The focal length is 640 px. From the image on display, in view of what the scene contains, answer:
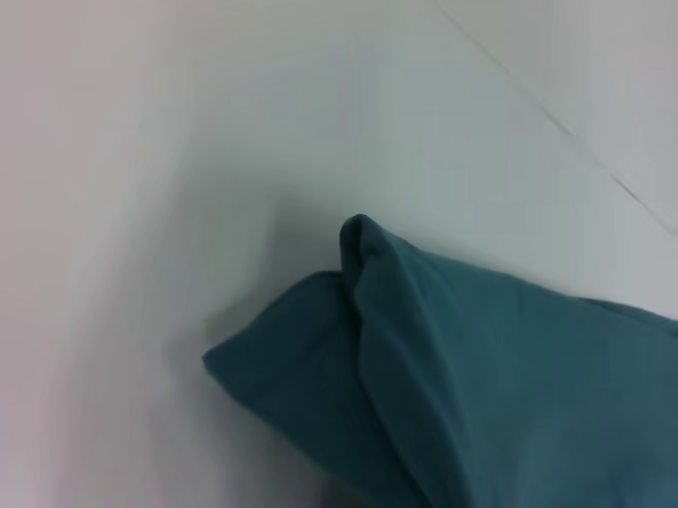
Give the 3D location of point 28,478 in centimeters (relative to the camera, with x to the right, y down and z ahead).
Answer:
(-8.5, 6.2, 18.2)

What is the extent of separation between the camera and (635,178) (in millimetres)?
554

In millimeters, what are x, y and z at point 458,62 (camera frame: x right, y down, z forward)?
(75, -117, 386)

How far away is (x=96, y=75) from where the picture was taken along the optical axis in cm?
22.1

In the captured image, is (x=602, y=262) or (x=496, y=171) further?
(x=602, y=262)

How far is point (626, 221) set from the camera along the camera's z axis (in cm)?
52.0

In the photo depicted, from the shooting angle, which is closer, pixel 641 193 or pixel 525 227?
pixel 525 227

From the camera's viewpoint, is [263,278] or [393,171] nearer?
[263,278]

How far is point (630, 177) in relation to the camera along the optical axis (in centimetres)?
54.8

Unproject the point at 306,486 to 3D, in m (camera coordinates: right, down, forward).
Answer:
(-0.010, 0.087, 0.247)

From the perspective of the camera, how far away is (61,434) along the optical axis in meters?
0.19

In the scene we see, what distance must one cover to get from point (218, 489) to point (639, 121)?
1.725 ft

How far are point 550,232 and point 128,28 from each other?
11.66 inches

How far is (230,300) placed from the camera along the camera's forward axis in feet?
0.79

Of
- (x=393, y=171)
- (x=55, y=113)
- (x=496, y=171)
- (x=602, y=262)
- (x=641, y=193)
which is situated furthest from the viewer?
(x=641, y=193)

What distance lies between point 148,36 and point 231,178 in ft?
0.19

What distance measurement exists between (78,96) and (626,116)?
49.6 cm

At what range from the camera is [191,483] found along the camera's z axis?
0.21m

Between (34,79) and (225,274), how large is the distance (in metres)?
0.09

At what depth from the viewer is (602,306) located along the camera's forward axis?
0.45 m

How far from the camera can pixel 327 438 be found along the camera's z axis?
9.59 inches

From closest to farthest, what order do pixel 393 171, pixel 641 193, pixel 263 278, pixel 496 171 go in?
pixel 263 278, pixel 393 171, pixel 496 171, pixel 641 193

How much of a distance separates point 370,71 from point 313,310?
136 mm
